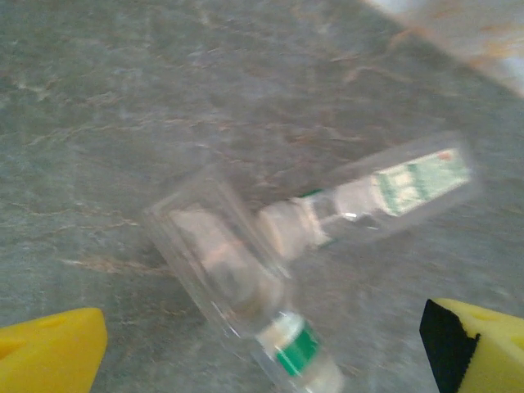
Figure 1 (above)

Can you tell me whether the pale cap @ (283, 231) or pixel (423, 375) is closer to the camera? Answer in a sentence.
It looks like the pale cap @ (283, 231) is nearer.
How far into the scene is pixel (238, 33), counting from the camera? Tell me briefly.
0.270 metres.
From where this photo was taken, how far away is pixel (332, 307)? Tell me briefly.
Maybe 0.253 metres.
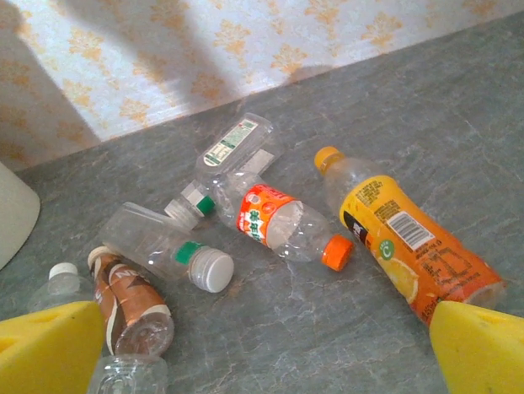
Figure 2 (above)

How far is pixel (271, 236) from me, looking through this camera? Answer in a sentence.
That's 0.314 metres.
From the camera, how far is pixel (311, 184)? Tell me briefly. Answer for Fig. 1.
Somewhere near 0.265 metres.
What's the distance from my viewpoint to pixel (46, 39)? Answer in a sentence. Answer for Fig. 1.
It's about 0.226 metres away.
